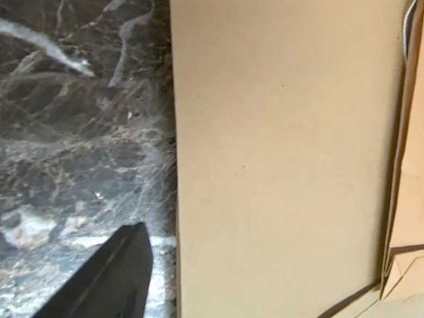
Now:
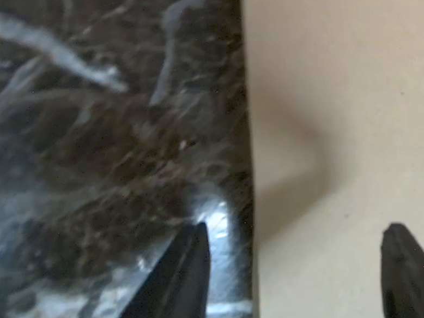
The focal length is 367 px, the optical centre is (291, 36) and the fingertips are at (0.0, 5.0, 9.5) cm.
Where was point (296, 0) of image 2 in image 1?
[208, 21]
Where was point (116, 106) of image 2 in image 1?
[86, 85]
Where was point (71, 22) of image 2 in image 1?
[60, 30]
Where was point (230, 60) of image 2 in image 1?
[164, 60]
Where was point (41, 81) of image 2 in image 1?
[38, 66]
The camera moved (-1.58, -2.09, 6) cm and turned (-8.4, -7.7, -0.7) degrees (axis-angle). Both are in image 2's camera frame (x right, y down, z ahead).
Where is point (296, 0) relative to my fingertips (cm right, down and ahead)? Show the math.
In image 1: (208, 21)
Lens distortion: small
Without the rotation = (208, 21) rotated by (8.4, 7.7, 0.7) degrees = (258, -34)
Shift in x = 258 - 296 = -38 px
Pixels from centre = 258 - 291 = -33 px
Depth = (focal length * move right - pixels from centre * move ahead) / shift = (367 * (-1.58) - (-33) * 6) / (-38) = (-579.86 - (-198)) / (-38) = -381.86 / (-38) = 10.0 cm
Right of the camera = (x - centre x) * depth / focal length = (296 - 291) * 10.0 / 367 = 0.1 cm
Down from the camera = (y - centre y) * depth / focal length = (0 - 36) * 10.0 / 367 = -1.0 cm
From the fingertips = (right, down, depth) - fingertips = (0.1, -1.0, 10.0) - (0.0, 5.0, 9.5) = (0.1, -6.0, 0.5) cm
Between the fingers? no
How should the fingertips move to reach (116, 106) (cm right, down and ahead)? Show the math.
In image 1: (86, 85)
Lens distortion: small
Without the rotation = (86, 85) rotated by (8.4, 7.7, 0.7) degrees = (148, 27)
Shift in y = 27 - 106 = -79 px
Pixels from centre = 27 - 36 = -9 px
Depth = (focal length * move down - pixels from centre * move ahead) / shift = (367 * (-2.09) - (-9) * 6) / (-79) = (-767.03 - (-54)) / (-79) = -713.03 / (-79) = 9.0 cm
Right of the camera = (x - centre x) * depth / focal length = (116 - 291) * 9.0 / 367 = -4.3 cm
Down from the camera = (y - centre y) * depth / focal length = (106 - 36) * 9.0 / 367 = 1.7 cm
From the fingertips = (right, down, depth) - fingertips = (-4.3, 1.7, 9.0) - (0.0, 5.0, 9.5) = (-4.3, -3.3, -0.5) cm
Between the fingers? no
